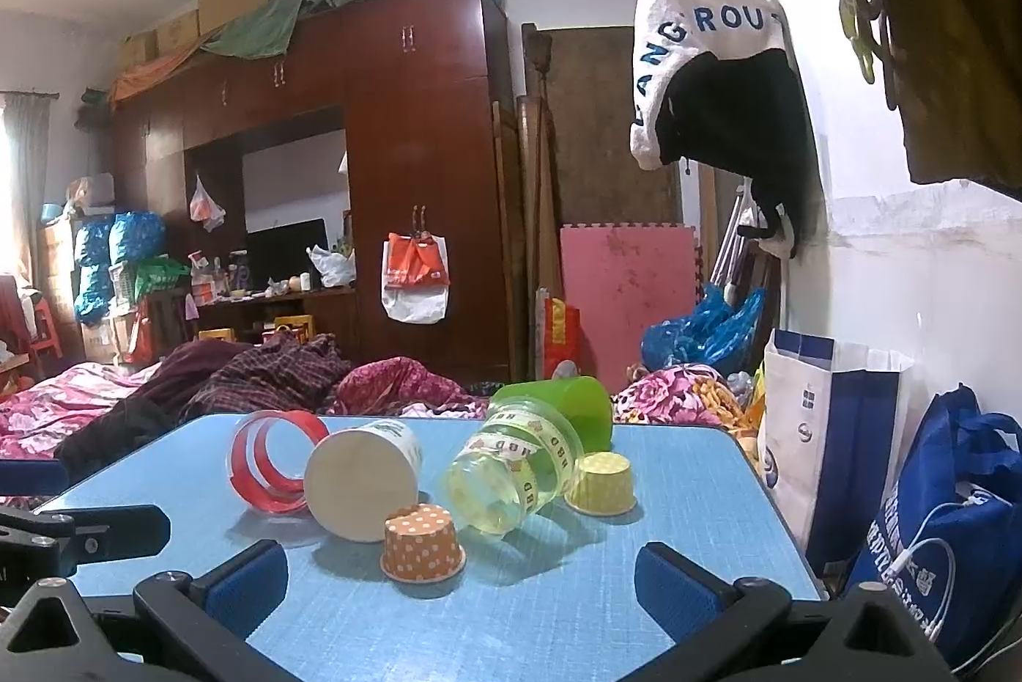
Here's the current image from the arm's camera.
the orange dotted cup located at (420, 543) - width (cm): 4.2
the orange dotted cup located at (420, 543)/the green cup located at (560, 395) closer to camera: orange dotted cup
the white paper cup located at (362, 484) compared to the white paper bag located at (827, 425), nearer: white paper cup
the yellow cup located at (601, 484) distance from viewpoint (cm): 34.5
